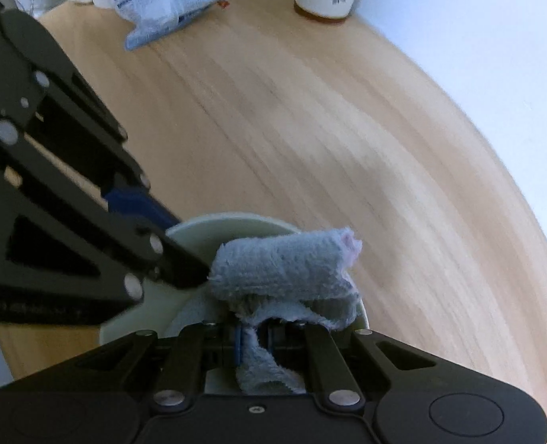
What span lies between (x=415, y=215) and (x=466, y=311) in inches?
3.87

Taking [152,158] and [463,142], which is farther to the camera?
[463,142]

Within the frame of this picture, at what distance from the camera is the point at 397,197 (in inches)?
9.59

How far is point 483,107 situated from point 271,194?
0.254 meters

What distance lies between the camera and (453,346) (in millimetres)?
206

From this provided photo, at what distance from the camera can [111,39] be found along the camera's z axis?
28.3 centimetres

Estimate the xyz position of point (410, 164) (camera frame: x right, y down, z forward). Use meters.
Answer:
(0.128, -0.055, 0.257)

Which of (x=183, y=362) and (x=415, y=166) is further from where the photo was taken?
(x=415, y=166)

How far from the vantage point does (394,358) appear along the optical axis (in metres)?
0.075

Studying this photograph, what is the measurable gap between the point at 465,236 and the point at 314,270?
20.4 centimetres

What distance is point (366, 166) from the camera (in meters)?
0.250

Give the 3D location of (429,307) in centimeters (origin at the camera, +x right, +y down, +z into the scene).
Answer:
(12.9, 6.7, 21.5)

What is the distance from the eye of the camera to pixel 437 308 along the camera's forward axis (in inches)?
8.48

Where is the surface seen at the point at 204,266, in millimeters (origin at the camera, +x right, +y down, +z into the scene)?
(-34, 21, 143)

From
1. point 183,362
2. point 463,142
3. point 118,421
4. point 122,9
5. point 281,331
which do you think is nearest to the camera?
point 118,421

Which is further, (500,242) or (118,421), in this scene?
(500,242)

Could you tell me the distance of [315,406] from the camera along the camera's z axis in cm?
5.2

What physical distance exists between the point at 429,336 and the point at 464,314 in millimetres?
44

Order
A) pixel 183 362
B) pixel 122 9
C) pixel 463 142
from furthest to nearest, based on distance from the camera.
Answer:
1. pixel 463 142
2. pixel 122 9
3. pixel 183 362

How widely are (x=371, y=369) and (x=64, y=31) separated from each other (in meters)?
0.510

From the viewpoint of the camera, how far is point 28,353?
166 millimetres

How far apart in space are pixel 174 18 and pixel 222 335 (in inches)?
12.27

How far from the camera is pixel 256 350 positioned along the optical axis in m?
0.103
